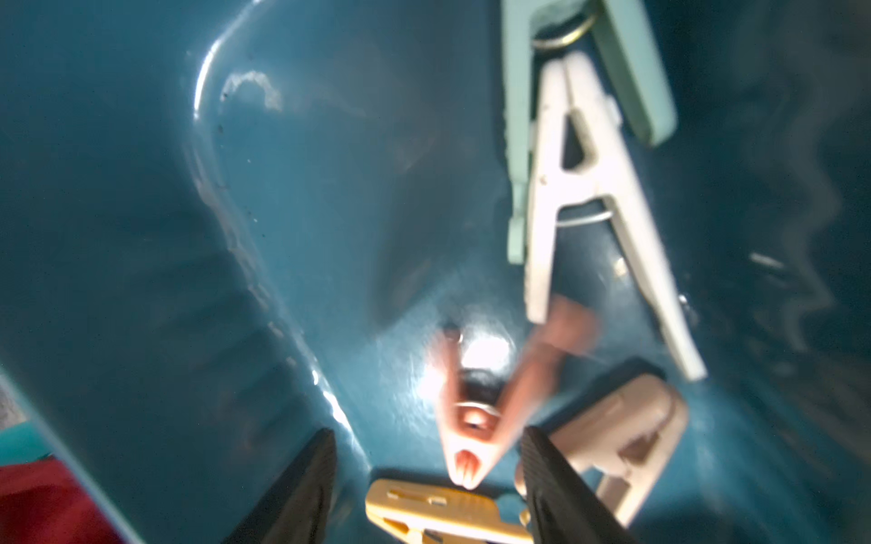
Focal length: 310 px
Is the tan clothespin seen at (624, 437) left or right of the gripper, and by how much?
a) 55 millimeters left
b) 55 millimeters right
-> b)
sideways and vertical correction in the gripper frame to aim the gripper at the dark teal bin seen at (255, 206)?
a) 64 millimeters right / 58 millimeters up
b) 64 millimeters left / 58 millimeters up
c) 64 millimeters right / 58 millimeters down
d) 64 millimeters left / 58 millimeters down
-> b)
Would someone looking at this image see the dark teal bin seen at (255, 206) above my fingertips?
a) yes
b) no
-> a)
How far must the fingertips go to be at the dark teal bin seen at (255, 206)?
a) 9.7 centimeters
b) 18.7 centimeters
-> a)
